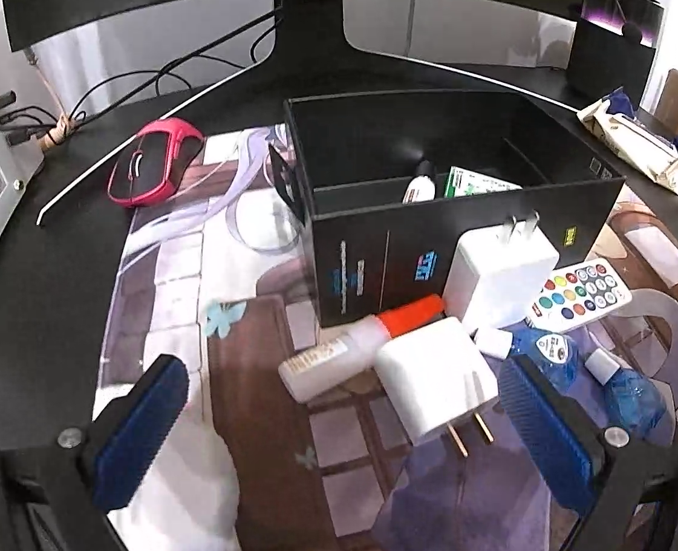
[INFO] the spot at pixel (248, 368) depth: 174 mm
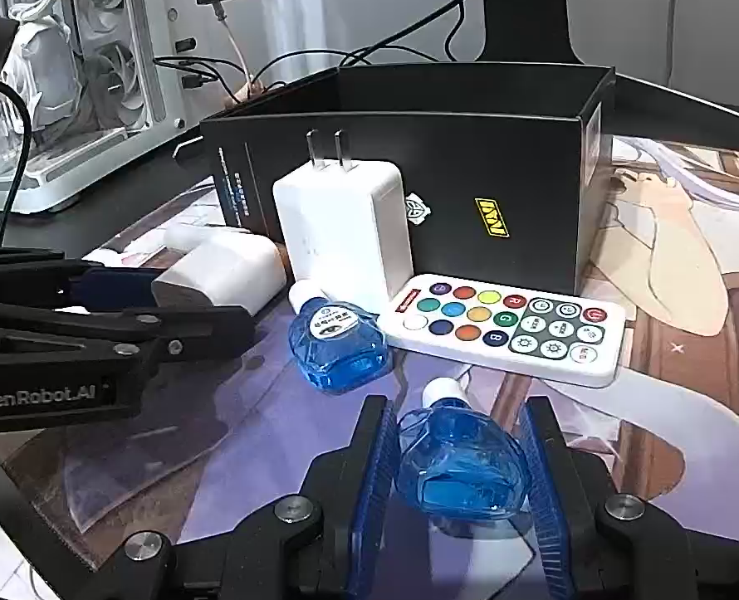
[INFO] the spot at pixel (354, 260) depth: 188 mm
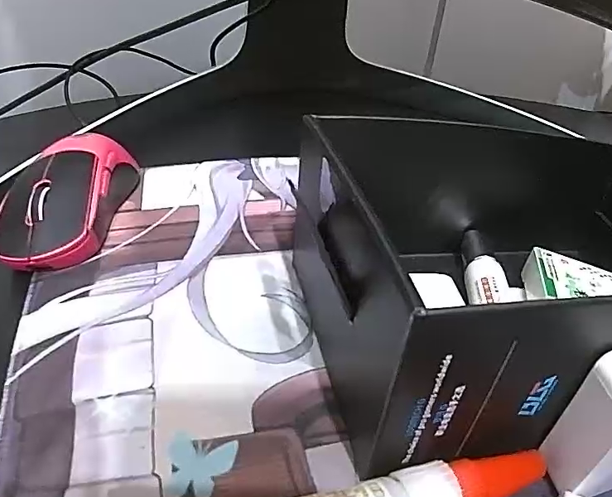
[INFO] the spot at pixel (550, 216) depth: 250 mm
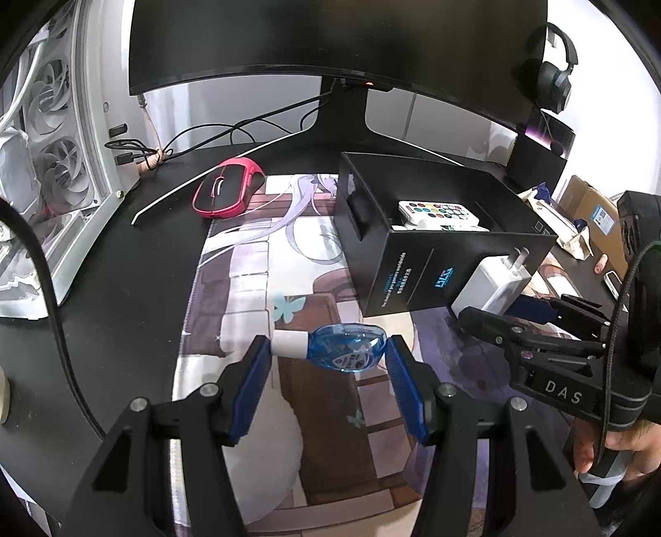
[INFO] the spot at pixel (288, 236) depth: 228 mm
